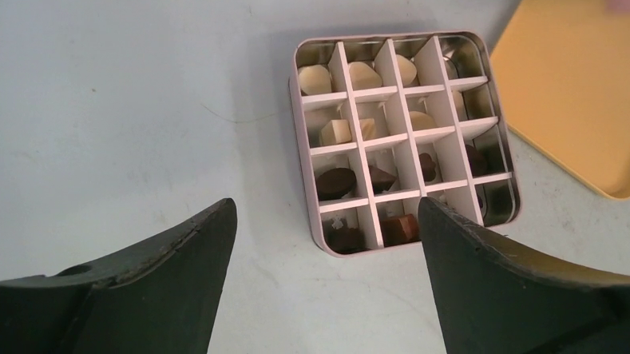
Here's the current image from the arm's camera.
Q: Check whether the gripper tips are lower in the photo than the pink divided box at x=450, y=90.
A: yes
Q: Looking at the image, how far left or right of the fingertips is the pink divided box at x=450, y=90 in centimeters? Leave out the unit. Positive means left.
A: -10.8
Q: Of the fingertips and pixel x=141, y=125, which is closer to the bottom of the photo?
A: the fingertips
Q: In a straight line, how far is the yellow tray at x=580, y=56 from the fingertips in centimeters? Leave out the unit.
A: 41.7
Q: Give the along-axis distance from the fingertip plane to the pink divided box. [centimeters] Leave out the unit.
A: 16.0
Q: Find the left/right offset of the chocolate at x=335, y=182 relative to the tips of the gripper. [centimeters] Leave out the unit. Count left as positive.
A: -0.6
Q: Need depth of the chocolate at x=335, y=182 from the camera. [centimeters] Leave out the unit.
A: 30.1
